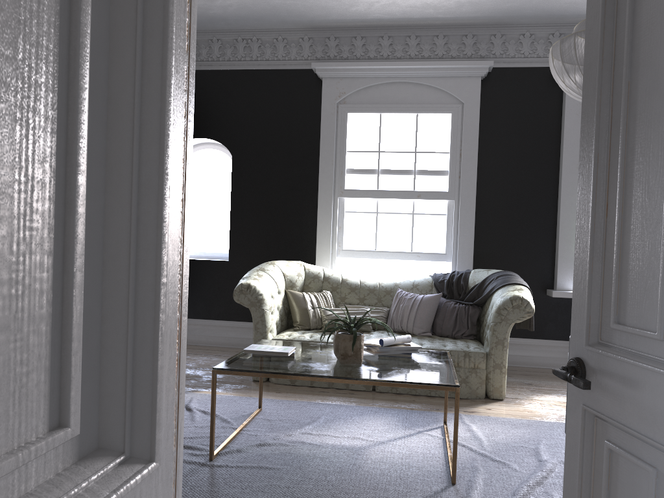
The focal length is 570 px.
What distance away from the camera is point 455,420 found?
10.6 ft

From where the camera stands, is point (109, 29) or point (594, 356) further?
point (594, 356)

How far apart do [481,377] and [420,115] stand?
3192 millimetres

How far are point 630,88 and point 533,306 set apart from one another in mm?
3832

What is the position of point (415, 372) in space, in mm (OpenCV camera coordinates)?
(508, 683, 3505)

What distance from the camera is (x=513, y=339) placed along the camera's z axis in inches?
264

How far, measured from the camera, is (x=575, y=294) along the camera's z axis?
65.4 inches

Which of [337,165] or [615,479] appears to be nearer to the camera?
[615,479]

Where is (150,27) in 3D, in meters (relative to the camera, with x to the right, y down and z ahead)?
(-0.21, -0.27, 0.66)

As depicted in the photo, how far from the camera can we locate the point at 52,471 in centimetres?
56

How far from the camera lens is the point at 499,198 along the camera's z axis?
6704mm

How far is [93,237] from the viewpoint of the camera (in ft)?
2.02

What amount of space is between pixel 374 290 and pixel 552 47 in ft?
10.9

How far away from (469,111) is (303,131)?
199 cm

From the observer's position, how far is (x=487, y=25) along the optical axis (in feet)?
21.5

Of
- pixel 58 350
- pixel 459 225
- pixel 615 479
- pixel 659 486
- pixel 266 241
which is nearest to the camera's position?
pixel 58 350

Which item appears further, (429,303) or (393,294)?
(393,294)

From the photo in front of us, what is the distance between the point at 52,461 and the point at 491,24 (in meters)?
6.97

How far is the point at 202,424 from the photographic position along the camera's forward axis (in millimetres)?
4116

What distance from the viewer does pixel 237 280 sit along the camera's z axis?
7196mm

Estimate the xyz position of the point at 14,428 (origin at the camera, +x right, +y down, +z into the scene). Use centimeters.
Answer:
(-28, 15, 51)

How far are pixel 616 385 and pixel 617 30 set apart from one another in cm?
93

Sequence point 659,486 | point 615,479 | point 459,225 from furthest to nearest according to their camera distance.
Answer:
point 459,225 > point 615,479 > point 659,486
